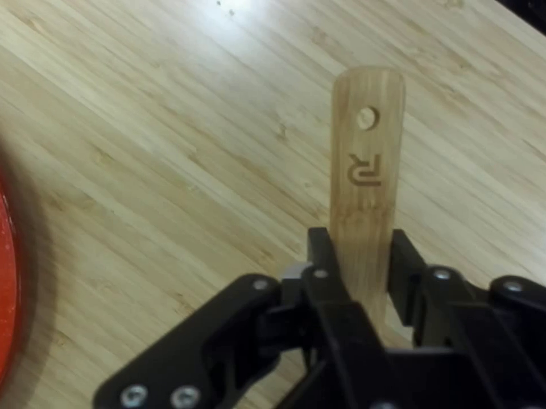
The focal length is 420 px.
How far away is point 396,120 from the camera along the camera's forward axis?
0.14 m

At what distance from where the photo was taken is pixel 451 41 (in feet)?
0.65

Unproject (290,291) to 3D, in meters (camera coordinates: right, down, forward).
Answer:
(0.005, 0.026, 0.126)

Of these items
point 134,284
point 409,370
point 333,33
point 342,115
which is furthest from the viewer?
point 134,284

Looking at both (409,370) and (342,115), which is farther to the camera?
(342,115)

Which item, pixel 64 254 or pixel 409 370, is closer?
pixel 409 370

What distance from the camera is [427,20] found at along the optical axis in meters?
0.20

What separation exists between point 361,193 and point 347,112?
0.095 feet

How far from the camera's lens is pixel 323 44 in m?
0.20

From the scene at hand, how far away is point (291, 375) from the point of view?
0.719 feet

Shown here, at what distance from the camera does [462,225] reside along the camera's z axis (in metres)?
0.21

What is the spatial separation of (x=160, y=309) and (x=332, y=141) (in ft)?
0.45

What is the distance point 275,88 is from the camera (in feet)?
0.68

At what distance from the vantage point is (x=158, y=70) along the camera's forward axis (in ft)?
0.70

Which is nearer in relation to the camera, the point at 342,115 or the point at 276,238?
the point at 342,115

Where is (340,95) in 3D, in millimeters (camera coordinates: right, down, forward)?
(23, -37, 142)

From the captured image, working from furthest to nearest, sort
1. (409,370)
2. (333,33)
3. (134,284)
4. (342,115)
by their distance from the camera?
1. (134,284)
2. (333,33)
3. (342,115)
4. (409,370)

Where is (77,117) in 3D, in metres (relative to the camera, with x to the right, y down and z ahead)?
(-0.101, -0.045, 0.219)

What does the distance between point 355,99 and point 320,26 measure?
0.08 metres

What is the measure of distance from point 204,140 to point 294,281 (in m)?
0.11

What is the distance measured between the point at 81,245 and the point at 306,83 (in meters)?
0.14

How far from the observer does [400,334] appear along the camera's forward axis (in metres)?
0.21

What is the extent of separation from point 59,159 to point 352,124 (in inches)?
6.29
